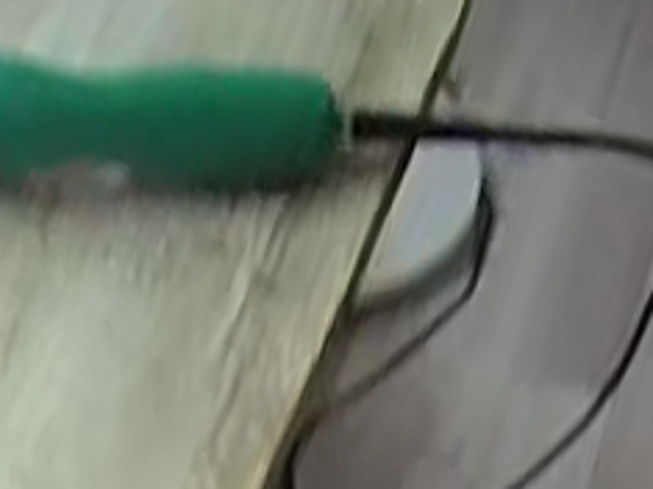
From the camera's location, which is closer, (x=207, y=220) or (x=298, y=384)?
(x=298, y=384)

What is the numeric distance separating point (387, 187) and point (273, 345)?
9.6cm

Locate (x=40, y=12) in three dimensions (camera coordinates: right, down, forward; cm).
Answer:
(-11.8, -9.5, 72.1)

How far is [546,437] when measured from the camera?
4.239 feet

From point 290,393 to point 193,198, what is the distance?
110 millimetres

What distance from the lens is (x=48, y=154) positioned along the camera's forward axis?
0.644m

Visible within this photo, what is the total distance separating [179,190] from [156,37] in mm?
119

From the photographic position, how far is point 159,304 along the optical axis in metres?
0.593

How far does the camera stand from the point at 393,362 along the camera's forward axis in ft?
4.116

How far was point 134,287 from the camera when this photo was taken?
59.9 centimetres

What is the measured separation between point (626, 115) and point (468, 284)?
0.670 metres

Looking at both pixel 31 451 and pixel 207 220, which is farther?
pixel 207 220

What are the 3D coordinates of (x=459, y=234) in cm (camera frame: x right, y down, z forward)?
(10.9, -0.8, 142.9)

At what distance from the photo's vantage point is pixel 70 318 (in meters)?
0.584

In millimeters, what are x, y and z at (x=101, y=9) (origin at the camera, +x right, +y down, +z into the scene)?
(-92, -96, 717)

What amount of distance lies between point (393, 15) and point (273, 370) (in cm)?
22.1

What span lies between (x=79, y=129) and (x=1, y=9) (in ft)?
0.390

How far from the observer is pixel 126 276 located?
0.604 m

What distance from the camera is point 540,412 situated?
129.8 centimetres

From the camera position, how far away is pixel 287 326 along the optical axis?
0.577 m
